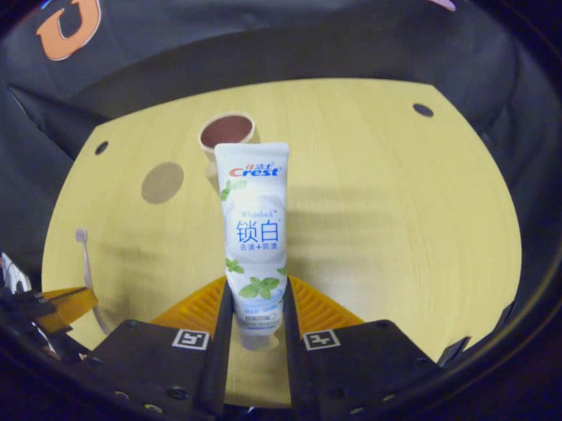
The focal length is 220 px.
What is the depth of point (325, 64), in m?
0.402
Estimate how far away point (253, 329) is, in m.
0.120
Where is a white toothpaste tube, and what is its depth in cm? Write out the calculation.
Location: (251, 163)
Edge pixels: (225, 246), (285, 246)
Apparent span = 285 - 225 = 60 px
True span ~ 3.3 cm
Depth = focal length * true span / apparent span = 220 * 3.3 / 60 = 12.1 cm
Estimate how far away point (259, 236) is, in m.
0.116
